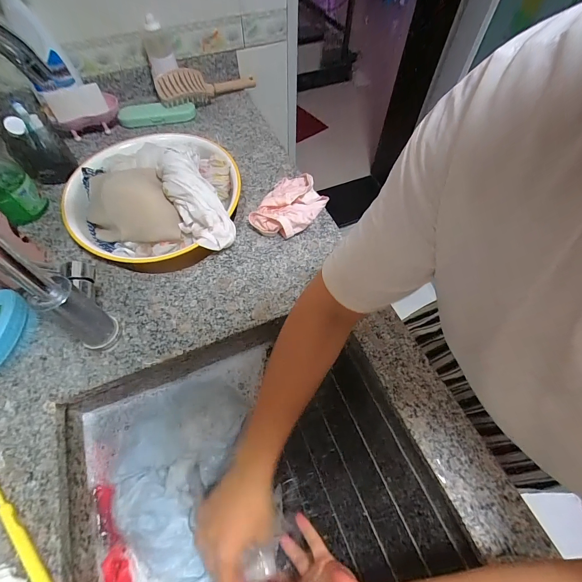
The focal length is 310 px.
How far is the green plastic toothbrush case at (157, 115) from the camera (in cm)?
69.7
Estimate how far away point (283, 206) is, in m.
0.54
